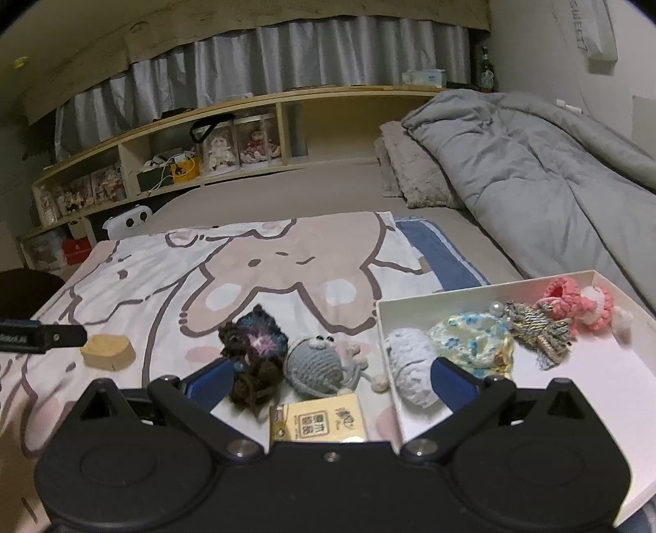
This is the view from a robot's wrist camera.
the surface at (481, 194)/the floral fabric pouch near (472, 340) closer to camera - The floral fabric pouch near (472, 340)
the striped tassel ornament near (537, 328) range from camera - 0.257 m
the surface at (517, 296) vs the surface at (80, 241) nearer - The surface at (517, 296)
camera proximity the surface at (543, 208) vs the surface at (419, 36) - The surface at (543, 208)
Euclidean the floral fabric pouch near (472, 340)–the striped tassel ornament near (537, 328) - 0.076 m
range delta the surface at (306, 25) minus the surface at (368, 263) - 0.549 m
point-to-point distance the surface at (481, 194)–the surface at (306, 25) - 1.160 m
